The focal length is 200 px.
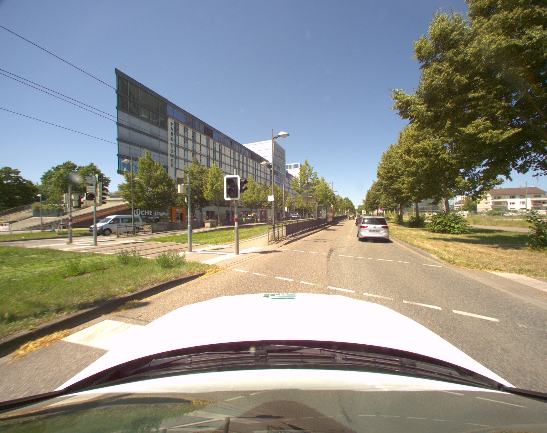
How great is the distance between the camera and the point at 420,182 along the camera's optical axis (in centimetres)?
2111

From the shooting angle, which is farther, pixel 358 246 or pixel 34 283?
pixel 358 246

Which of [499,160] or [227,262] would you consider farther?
[499,160]

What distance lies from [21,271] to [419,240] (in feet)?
55.9

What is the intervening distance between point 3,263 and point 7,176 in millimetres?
61131

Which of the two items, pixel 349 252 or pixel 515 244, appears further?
pixel 515 244

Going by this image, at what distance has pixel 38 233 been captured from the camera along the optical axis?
23.8 metres

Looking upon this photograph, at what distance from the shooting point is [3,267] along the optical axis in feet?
21.3

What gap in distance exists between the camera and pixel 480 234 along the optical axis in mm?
15965

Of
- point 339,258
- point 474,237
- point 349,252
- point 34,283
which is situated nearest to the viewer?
point 34,283

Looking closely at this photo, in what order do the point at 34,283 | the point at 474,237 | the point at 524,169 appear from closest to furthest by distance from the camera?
the point at 524,169 < the point at 34,283 < the point at 474,237

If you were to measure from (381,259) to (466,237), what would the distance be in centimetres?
1072

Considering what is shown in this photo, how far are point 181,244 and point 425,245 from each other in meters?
13.4

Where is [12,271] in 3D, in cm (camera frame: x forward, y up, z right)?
(607, -163, -786)

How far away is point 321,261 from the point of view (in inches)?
288

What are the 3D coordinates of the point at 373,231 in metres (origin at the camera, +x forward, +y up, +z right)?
(11.80, -0.93, 5.52)

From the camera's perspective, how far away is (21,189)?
47.6 metres

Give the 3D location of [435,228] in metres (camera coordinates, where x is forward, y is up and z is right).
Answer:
(18.42, -1.18, 14.21)

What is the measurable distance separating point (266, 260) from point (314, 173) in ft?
53.5

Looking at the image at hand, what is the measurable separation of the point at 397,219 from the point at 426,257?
4249 cm

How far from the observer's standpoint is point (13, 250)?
32.6 ft

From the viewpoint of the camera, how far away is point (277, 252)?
29.8 ft

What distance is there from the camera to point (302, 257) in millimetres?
7880
